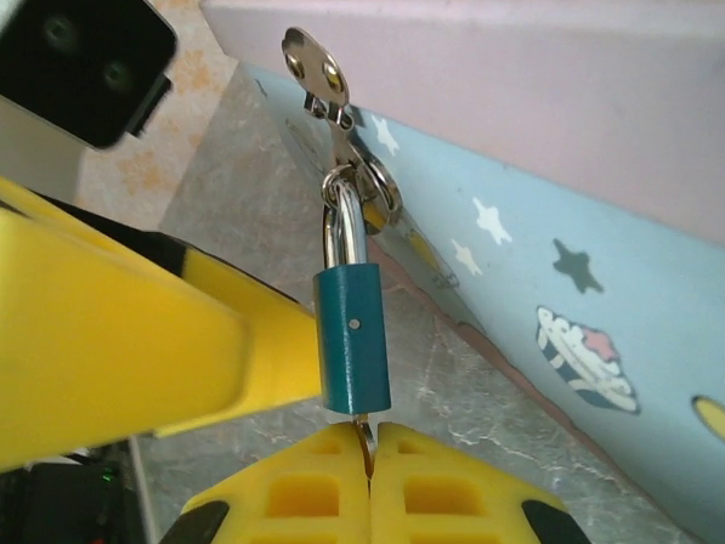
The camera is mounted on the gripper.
depth from camera for the key seen at (366, 441)
(Unit: mm) 83
Could you estimate how far the padlock seen at (352, 340) is from the camera, in mm? 82
Taking depth into account, what's the distance between the key seen at (366, 441) and the padlock seen at (352, 340), in mm? 18
From where the camera sits, does point (260, 350) lie nearer than point (531, 493)? Return a boolean. false
is point (253, 431) more distant from the lens than the metal hasp seen at (315, 67)
Return a boolean. true
Point (193, 487) — depth, in mm? 312
What is the distance between the camera and point (371, 283), in mm? 83
I need to know: is point (369, 462) over 100 millimetres from the camera? Return a boolean. false
